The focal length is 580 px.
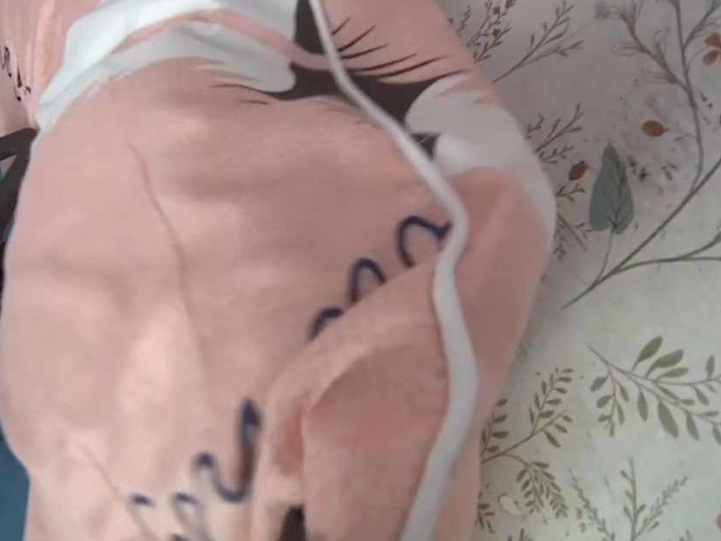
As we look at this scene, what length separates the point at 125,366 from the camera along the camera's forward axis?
0.13 m

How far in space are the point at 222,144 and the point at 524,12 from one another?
181 millimetres

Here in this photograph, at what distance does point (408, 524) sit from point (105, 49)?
6.40 inches

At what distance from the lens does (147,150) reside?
0.488 ft

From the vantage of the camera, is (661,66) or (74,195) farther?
(661,66)

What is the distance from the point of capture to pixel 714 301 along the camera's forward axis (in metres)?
0.21

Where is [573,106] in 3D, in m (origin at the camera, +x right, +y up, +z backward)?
(0.089, 0.065, -0.246)

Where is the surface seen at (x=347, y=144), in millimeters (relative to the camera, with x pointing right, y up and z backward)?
(-4, 30, -146)

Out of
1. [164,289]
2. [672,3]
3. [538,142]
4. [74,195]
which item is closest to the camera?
[164,289]

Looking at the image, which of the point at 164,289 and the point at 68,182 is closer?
the point at 164,289

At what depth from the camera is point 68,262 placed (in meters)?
0.15

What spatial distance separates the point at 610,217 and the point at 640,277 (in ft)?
0.08

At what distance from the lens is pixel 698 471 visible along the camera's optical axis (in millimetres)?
212

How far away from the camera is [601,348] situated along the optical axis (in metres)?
0.23

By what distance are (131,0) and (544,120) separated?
0.17 meters

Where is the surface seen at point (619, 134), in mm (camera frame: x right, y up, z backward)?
(102, 51, -233)

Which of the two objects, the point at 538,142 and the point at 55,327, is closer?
the point at 55,327

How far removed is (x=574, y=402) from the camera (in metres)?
0.24

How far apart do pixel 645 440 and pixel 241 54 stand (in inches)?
7.45

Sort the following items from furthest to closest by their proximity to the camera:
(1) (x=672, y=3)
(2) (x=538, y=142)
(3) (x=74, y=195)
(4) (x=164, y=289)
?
1. (2) (x=538, y=142)
2. (1) (x=672, y=3)
3. (3) (x=74, y=195)
4. (4) (x=164, y=289)

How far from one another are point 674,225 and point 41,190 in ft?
0.71

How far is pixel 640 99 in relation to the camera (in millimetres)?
228

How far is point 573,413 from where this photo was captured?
241 mm
